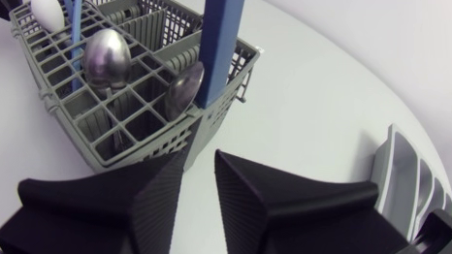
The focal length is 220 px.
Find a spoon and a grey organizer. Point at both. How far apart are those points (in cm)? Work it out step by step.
Spoon: at (183, 88), depth ~ 10.0 cm
Grey organizer: at (118, 128), depth ~ 10.3 cm
Offset across the image ~ 3.8 cm
Depth offset = 10.3 - 10.0 = 0.3 cm
Total distance = sqrt(offset across the image**2 + depth offset**2) = sqrt(3.8**2 + 0.3**2) = 3.8 cm
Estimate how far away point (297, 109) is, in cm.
31.6
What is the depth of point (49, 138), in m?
0.205
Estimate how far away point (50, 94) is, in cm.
10.8
